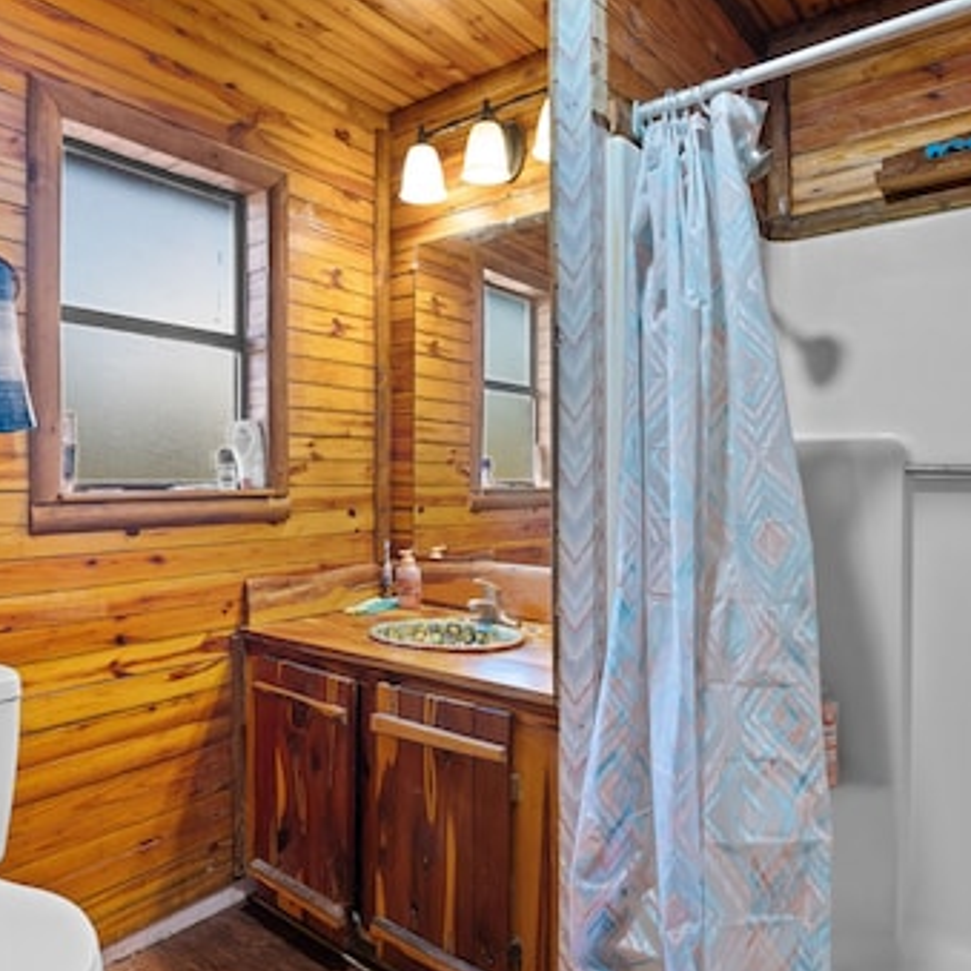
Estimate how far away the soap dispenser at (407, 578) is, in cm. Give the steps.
Edges: (407, 547), (407, 608)
Physical size ≈ 19.4 cm
Size in pixels = 608 - 547 = 61 px
Focal length ≈ 790 px
Depth = focal length * physical size / size in pixels = 790 * 19.4 / 61 = 251.2 cm
